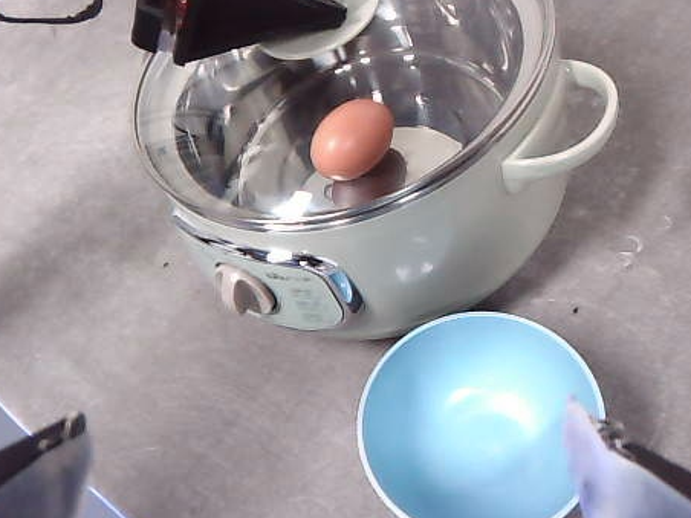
1. Determine whether the brown egg at (x=350, y=139) is within 40 cm of the end-effector fingertips. (yes/no)
Yes
